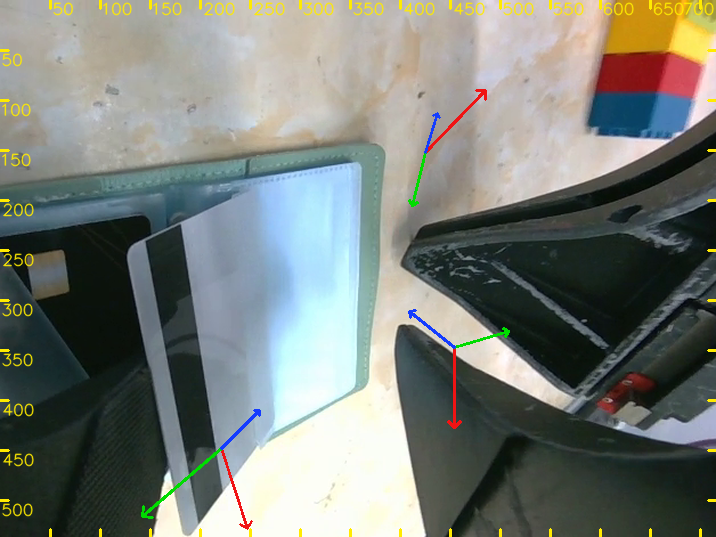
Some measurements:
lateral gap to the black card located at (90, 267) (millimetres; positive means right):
-53
